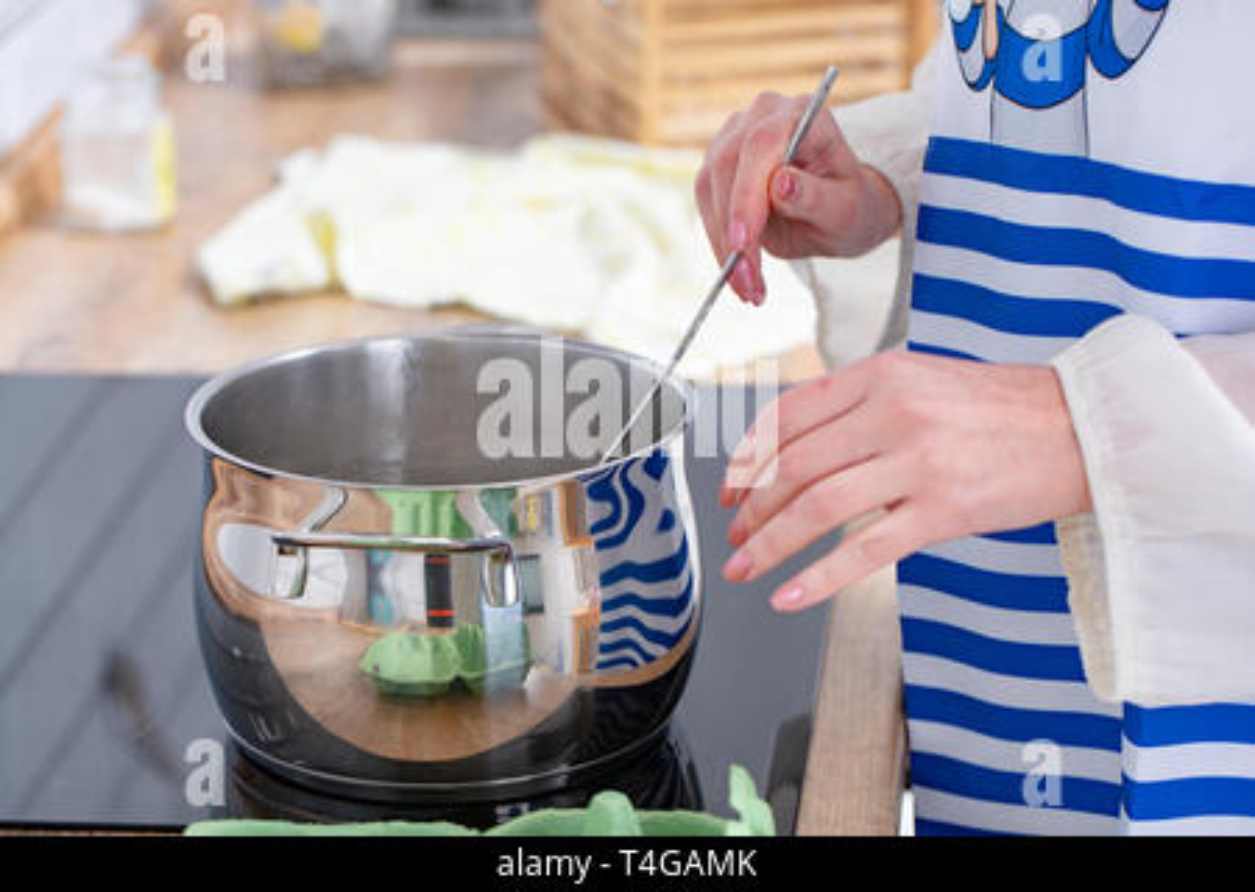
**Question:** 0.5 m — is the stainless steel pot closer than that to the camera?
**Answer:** No

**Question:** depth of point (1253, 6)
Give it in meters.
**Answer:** 1.28 m

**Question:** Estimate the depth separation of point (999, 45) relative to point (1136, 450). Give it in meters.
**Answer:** 0.26 m

